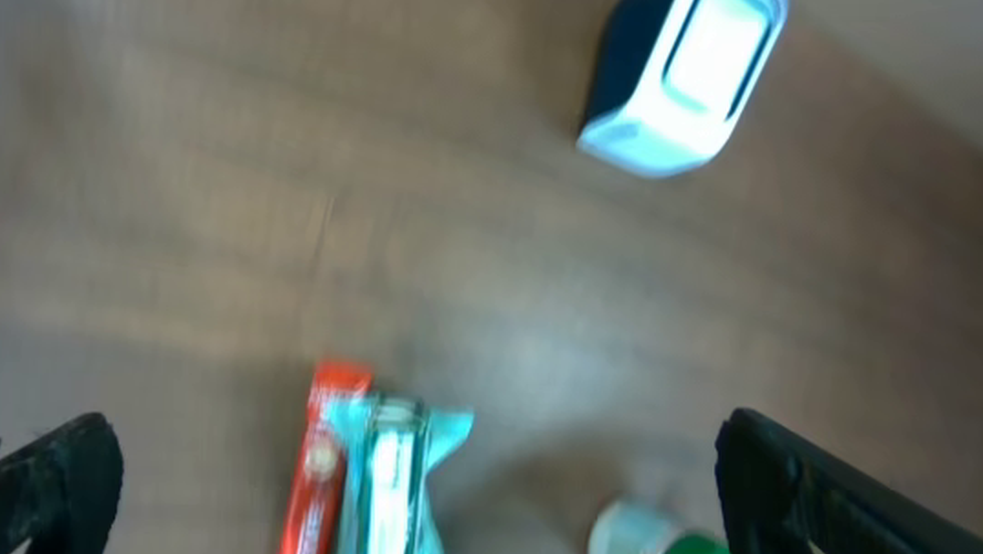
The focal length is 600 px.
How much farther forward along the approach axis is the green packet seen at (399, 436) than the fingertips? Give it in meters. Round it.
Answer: approx. 0.13 m
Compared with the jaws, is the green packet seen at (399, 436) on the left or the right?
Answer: left
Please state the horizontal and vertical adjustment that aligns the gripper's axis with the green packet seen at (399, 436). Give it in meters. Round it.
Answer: left by 0.01 m, then down by 0.13 m
